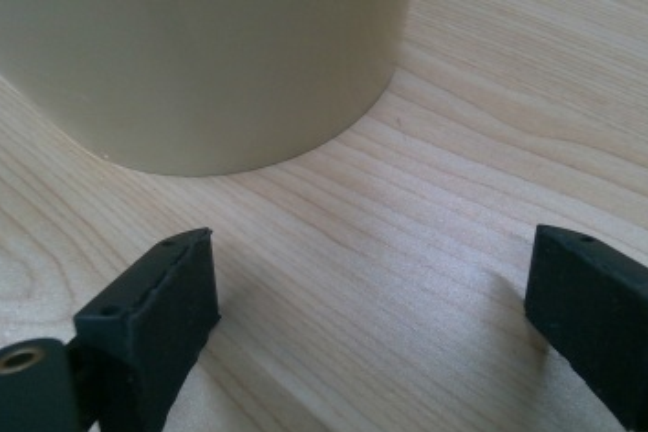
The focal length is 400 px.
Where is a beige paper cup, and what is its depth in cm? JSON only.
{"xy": [196, 86], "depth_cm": 9.0}
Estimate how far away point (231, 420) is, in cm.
8.9
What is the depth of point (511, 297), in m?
0.10
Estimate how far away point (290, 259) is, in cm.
10.8
